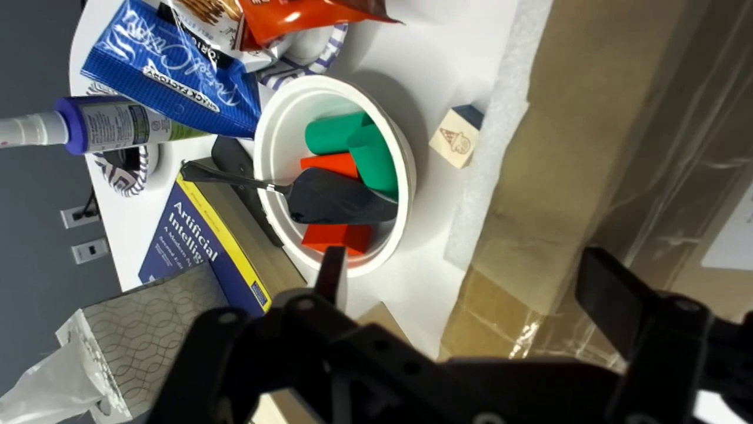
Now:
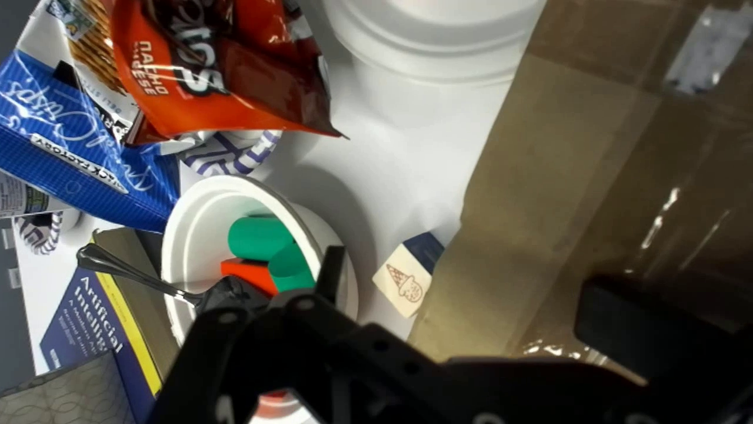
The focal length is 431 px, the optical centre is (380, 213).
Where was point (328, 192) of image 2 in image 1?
[382, 89]
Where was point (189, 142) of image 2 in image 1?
[267, 59]
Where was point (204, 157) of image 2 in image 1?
[277, 74]
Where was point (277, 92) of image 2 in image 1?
out of view
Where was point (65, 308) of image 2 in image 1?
[161, 235]
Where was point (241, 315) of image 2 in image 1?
on the gripper
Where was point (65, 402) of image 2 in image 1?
[182, 297]
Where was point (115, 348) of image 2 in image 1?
[211, 258]
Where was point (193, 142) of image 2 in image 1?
[269, 60]
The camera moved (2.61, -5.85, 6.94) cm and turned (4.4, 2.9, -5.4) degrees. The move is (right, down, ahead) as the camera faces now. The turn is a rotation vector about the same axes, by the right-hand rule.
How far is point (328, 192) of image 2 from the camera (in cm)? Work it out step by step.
Match in image 1: (382, 89)
Lens distortion: small
With the camera's turn undone = (382, 89) rotated by (-4.4, -2.9, 5.4) degrees = (370, 124)
Shift in y = 124 - 192 = -68 px
Pixels from centre = 124 - 213 = -89 px
Depth = (focal length × move down - pixels from centre × move ahead) / shift = (431 × (-5.85) - (-89) × 6.94) / (-68) = (-2521.35 - (-617.66)) / (-68) = -1903.69 / (-68) = 28.0 cm
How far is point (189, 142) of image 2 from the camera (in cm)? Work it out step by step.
Match in image 1: (267, 59)
Lens distortion: small
With the camera's turn undone = (267, 59) rotated by (-4.4, -2.9, 5.4) degrees = (260, 83)
Shift in x = 260 - 189 = 71 px
Pixels from centre = 260 - 380 = -120 px
Depth = (focal length × move right - pixels from centre × move ahead) / shift = (431 × 2.61 - (-120) × 6.94) / 71 = (1124.91 - (-832.8)) / 71 = 1957.71 / 71 = 27.6 cm
